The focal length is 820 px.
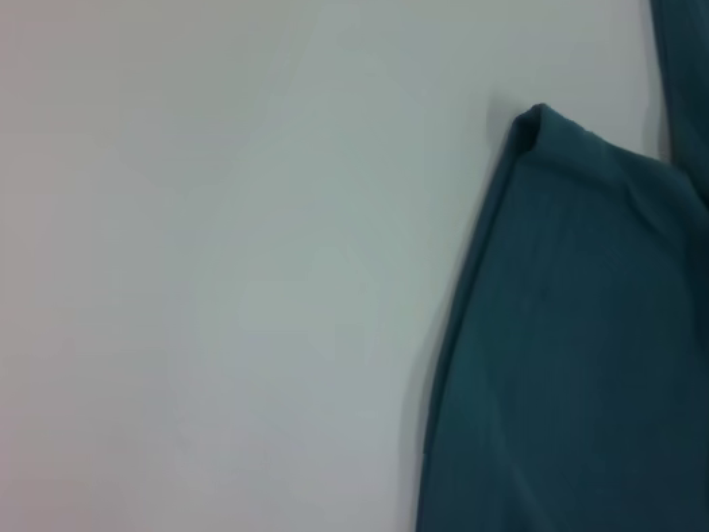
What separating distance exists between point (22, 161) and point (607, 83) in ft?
0.645

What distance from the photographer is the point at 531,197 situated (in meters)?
0.253

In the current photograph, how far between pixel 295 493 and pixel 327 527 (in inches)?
0.42

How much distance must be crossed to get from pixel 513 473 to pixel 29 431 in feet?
0.389

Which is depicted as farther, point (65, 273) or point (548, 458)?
point (548, 458)

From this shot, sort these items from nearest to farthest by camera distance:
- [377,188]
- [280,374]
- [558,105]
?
1. [280,374]
2. [377,188]
3. [558,105]

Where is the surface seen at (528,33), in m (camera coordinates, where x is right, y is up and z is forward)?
(0.059, 0.080, 0.286)

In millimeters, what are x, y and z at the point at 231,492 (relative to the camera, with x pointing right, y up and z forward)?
(-28, -51, 185)

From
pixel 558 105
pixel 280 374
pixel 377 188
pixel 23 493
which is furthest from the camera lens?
pixel 558 105

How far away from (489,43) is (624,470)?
14.1 centimetres

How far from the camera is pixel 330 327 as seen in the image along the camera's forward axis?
21.1cm

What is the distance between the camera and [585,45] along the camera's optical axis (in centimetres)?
29.5

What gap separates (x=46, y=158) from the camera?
0.650ft

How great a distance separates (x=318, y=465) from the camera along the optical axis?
195 mm

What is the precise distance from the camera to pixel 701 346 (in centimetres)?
25.8

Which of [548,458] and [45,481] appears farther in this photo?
[548,458]

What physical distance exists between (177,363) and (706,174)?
186 millimetres

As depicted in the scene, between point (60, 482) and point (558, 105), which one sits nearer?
point (60, 482)

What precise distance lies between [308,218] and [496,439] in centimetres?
7.6

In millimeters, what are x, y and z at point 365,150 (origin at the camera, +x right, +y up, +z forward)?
(3, 33, 238)

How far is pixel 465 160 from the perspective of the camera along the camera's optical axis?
25.2 centimetres

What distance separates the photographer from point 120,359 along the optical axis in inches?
7.33

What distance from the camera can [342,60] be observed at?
0.813 ft
